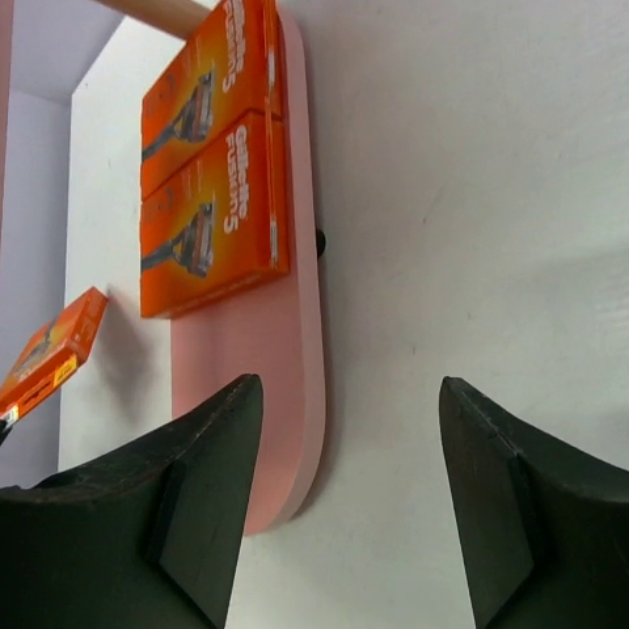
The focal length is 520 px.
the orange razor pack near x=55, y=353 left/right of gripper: Left
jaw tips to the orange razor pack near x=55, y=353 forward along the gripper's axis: 206 mm
